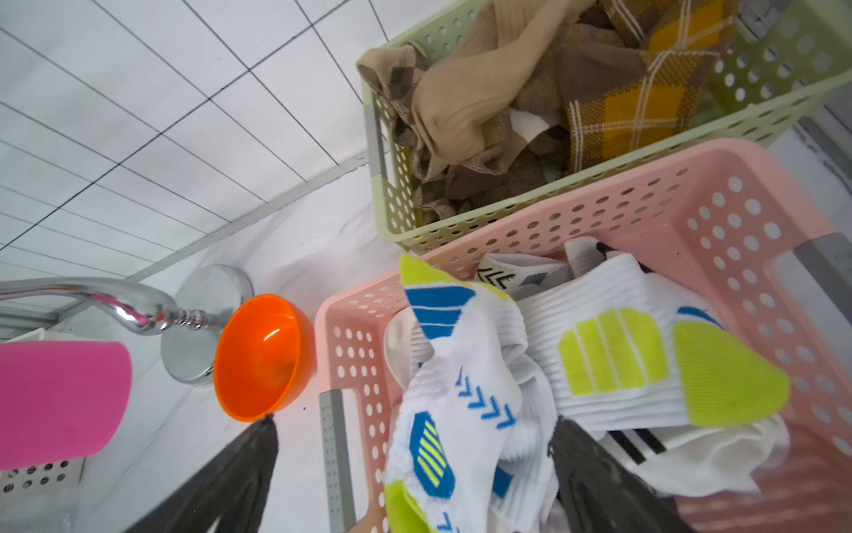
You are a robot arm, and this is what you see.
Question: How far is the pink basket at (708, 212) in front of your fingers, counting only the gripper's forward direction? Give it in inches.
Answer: 5.0in

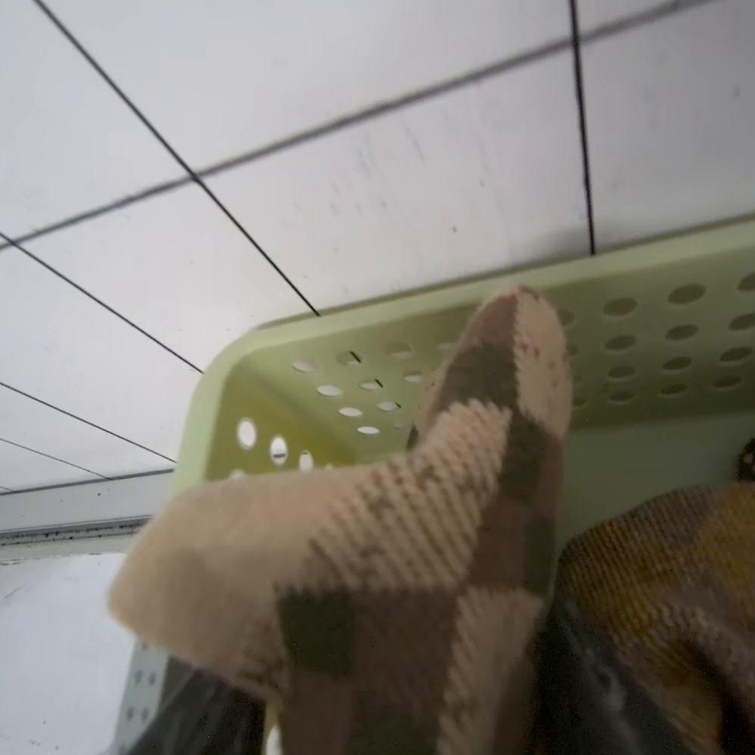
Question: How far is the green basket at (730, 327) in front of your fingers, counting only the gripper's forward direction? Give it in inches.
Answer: 2.4in

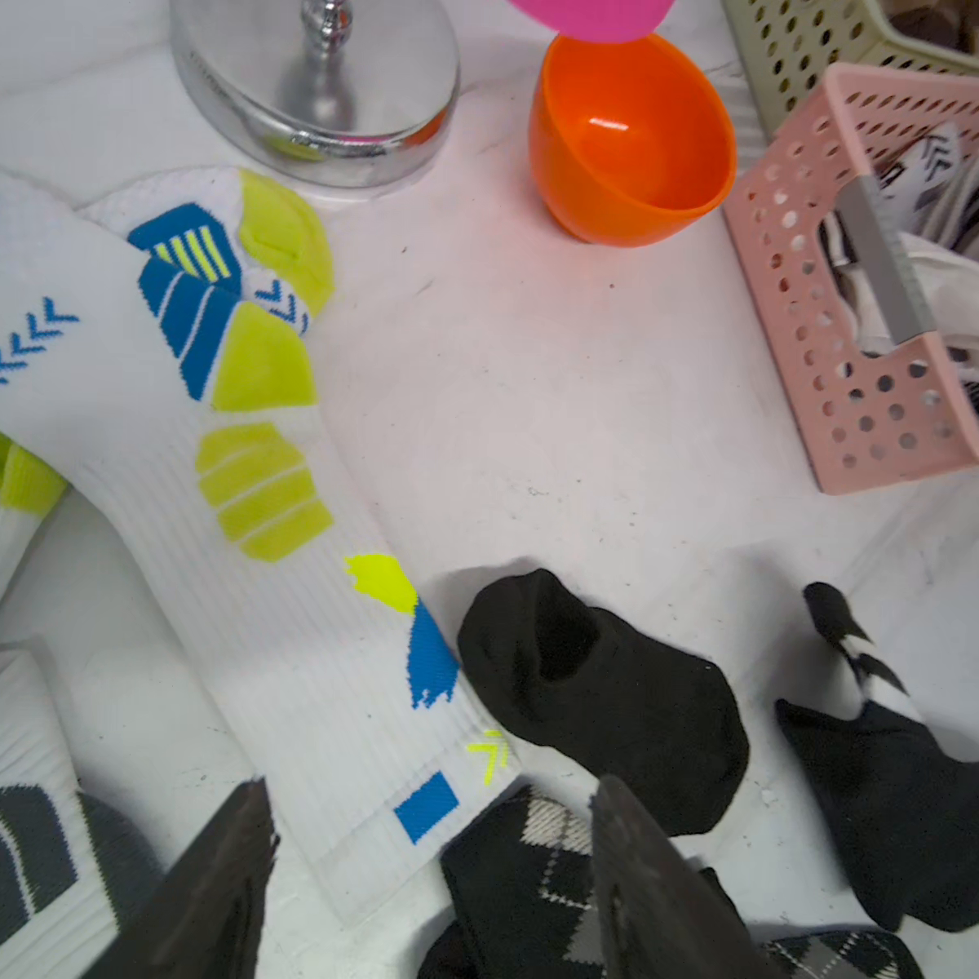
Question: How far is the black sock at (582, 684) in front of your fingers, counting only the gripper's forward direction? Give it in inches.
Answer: 4.0in

